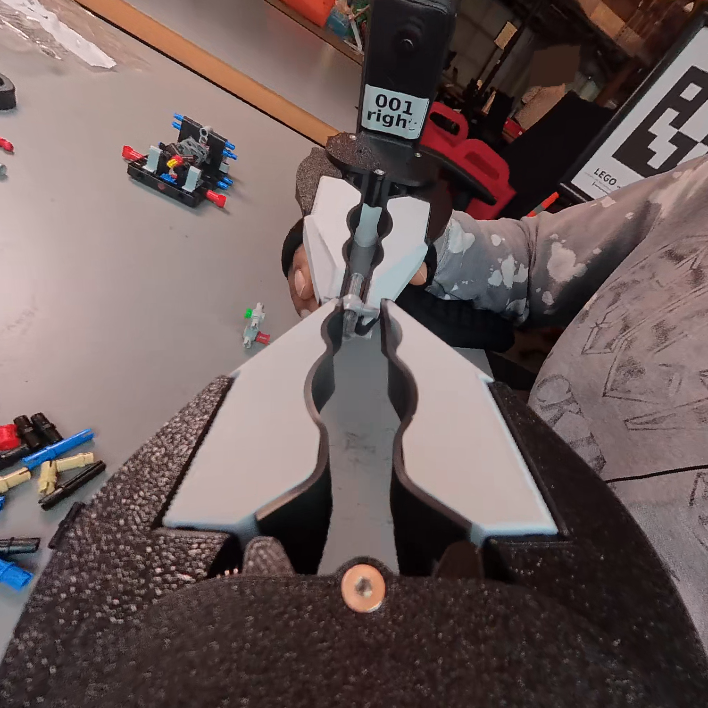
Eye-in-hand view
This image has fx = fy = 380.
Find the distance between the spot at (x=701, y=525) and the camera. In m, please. 0.183 m
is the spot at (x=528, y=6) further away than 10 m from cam No
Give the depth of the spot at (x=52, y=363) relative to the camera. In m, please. 0.186 m
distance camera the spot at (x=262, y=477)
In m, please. 0.072 m
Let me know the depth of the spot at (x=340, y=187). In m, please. 0.212 m
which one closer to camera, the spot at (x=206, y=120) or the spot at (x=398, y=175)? The spot at (x=398, y=175)
